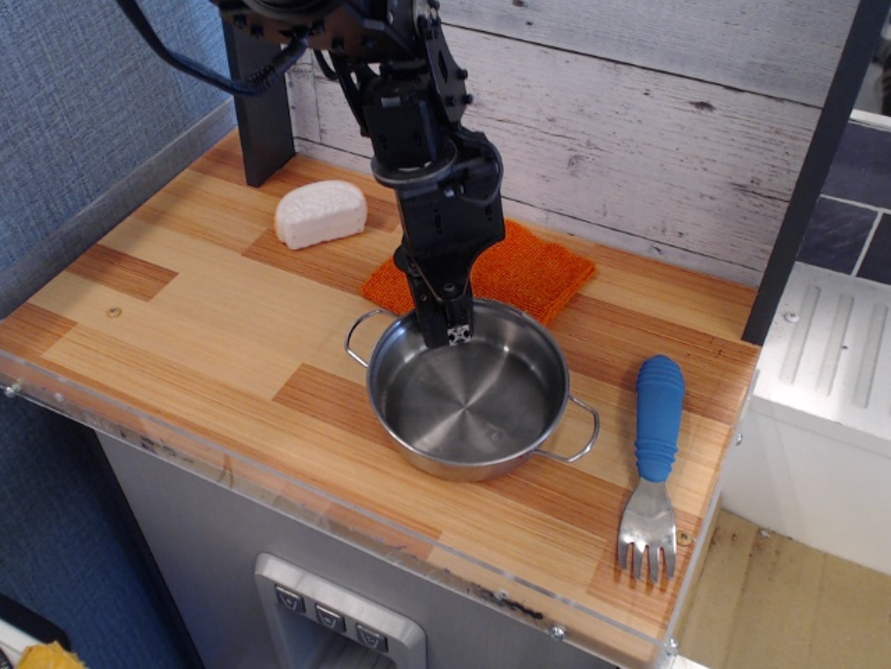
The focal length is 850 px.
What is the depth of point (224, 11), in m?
0.286
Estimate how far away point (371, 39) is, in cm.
31.1
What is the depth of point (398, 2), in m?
0.310
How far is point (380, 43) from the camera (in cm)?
31.6
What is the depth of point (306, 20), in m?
0.268
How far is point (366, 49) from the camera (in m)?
0.323
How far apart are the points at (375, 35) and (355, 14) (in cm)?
1.5
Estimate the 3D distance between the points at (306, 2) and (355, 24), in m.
0.033
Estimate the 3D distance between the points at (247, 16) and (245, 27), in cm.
1.3
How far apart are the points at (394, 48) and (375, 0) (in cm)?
2.0
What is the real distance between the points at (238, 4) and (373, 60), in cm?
6.7
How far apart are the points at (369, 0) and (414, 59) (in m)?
0.041
